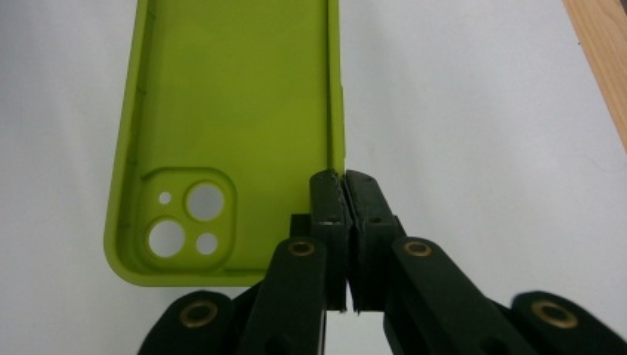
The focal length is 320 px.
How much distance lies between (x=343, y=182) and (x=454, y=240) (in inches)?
6.97

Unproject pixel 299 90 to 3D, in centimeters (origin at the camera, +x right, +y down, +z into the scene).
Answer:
(-0.4, -2.8, 10.5)

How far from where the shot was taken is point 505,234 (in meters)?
0.24

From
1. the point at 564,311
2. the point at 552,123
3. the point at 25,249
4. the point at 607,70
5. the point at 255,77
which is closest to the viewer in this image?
the point at 564,311

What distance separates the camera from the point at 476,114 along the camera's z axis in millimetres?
254

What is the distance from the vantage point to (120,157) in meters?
0.09

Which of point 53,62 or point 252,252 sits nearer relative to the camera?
point 252,252

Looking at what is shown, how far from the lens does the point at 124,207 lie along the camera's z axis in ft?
0.30

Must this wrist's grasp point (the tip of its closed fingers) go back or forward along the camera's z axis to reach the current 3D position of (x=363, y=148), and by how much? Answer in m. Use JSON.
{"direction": "forward", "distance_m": 0.121}

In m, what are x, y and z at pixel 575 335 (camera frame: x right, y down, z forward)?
(0.040, 0.024, 0.048)

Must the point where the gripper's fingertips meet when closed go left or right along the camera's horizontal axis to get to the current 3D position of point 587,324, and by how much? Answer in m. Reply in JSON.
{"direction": "right", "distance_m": 0.034}

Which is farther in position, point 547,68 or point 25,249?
point 547,68

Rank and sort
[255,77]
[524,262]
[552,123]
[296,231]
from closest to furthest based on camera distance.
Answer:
[296,231]
[255,77]
[524,262]
[552,123]

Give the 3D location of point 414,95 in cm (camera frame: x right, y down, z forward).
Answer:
(7.8, -6.3, 24.7)

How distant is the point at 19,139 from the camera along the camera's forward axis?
0.20 metres

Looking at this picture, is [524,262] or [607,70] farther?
[607,70]

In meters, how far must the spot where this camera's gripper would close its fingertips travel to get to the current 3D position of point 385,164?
0.13

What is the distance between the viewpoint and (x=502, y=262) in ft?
0.79

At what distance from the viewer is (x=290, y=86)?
0.10m

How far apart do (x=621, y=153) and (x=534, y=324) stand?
32.2 centimetres

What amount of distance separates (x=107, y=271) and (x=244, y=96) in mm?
161

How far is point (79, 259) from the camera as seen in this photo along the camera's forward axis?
0.19 meters

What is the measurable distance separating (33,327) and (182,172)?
0.569 ft

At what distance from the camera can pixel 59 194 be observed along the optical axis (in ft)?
0.64

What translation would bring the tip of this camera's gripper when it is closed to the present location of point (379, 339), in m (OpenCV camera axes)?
(0.036, 0.104, 0.105)

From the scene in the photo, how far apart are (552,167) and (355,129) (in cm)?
16.7

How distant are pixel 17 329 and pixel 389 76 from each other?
0.943 ft
